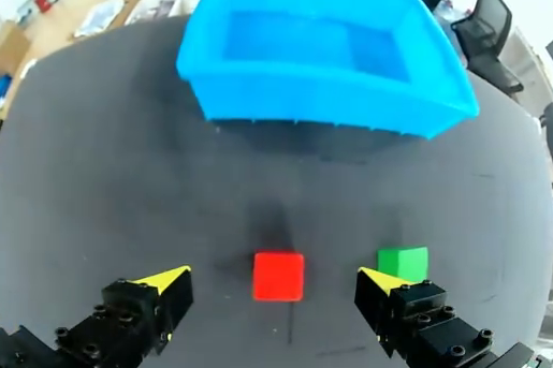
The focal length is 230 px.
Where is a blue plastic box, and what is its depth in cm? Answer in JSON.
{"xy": [318, 103], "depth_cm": 15.1}
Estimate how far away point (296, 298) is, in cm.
12.8
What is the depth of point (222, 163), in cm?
16.9
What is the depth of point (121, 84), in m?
0.176
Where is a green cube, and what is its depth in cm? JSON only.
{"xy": [402, 263], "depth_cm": 13.7}
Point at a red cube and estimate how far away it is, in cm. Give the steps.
Pixel: (277, 277)
Edges: (252, 276), (304, 276)
Apparent span = 304 - 252 = 52 px
Actual span ~ 3.1 cm
Depth = focal length * actual span / apparent span = 230 * 3.1 / 52 = 13.7 cm
